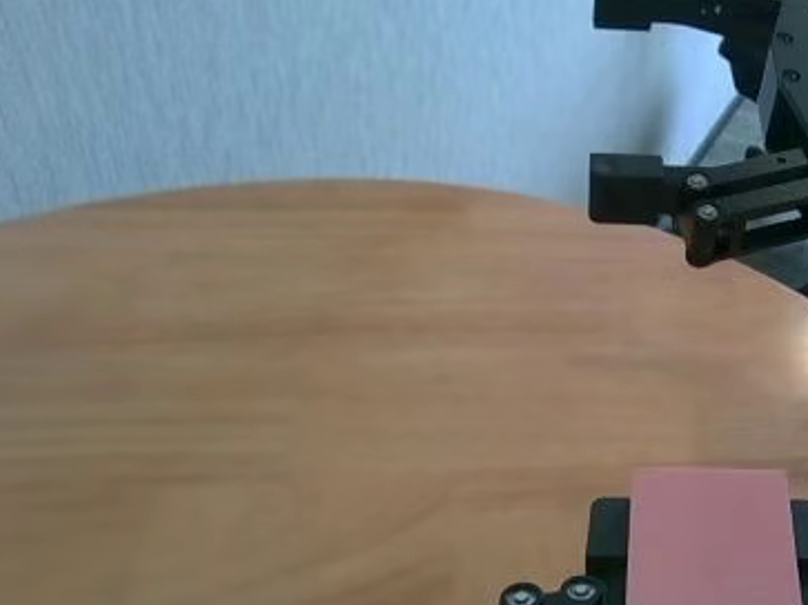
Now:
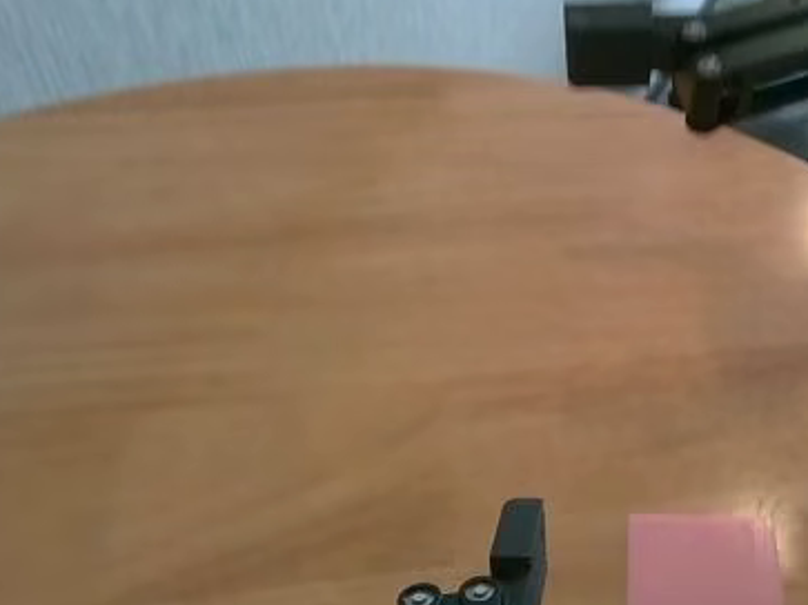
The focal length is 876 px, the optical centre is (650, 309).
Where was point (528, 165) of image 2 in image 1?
[540, 279]
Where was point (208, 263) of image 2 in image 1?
[241, 352]
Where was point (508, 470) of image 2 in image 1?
[509, 559]
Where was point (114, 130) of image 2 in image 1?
[164, 225]
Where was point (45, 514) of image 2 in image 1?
[75, 575]
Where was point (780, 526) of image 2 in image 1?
out of view
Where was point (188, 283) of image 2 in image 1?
[221, 369]
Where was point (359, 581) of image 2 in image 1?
out of view
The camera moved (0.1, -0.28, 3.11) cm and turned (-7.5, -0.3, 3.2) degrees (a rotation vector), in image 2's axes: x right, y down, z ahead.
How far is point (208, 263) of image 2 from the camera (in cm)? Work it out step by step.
In image 1: (241, 352)
Lens distortion: small
Corrected for the turn = (241, 352) rotated by (7.5, 0.3, -3.2) degrees = (246, 260)
Parallax in x = 246 − 208 = 38 px
Pixels from centre = 246 − 650 = -404 px
Depth = (focal length × move right − pixels from centre × move ahead) / parallax = (876 × 0.1 − (-404) × 3.11) / 38 = (87.6 − (-1256.44)) / 38 = 1344.04 / 38 = 35.4 cm
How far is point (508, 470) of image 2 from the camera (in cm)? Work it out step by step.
In image 1: (509, 559)
Lens distortion: small
Corrected for the turn = (509, 559) rotated by (7.5, 0.3, -3.2) degrees = (528, 446)
Parallax in y = 446 − 470 = -24 px
Pixels from centre = 446 − 309 = 137 px
Depth = (focal length × move down − pixels from centre × move ahead) / parallax = (876 × (-0.28) − 137 × 3.11) / (-24) = (-245.28 − 426.07) / (-24) = -671.35 / (-24) = 28.0 cm
